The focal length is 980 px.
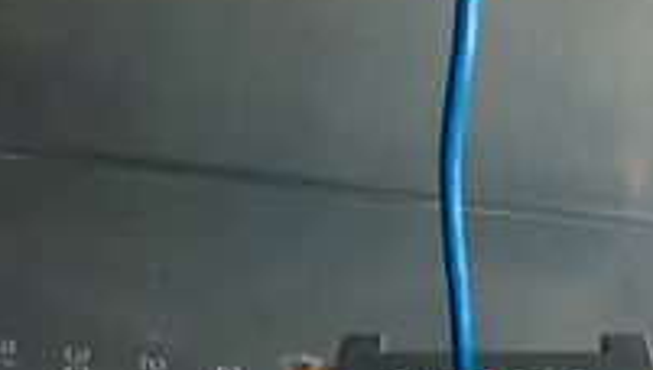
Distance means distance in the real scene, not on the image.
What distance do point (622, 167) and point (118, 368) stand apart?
139mm

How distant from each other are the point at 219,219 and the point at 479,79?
2.89 inches

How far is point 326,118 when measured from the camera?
9.37 inches

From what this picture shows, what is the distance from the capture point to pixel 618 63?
219 mm

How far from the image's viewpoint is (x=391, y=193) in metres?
0.24

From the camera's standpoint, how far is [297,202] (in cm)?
24.4

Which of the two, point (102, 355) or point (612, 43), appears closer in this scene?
point (612, 43)

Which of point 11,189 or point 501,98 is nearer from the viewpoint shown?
point 501,98

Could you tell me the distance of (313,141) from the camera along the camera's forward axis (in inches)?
9.44

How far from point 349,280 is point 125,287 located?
0.06 meters

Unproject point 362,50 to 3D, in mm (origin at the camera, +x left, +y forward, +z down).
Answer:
(-9, 233, -31)

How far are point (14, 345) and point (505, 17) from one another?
15.3cm

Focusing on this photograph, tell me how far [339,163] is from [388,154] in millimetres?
12

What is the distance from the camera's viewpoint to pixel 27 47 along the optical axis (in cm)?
25.2

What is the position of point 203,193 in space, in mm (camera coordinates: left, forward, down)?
(30, 249, 2)

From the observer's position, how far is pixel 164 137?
24.9 cm

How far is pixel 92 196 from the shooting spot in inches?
10.08

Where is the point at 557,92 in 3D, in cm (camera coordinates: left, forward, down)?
(-5.3, 22.4, -2.2)

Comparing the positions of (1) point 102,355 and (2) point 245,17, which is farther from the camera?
(1) point 102,355

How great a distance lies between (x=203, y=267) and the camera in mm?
253
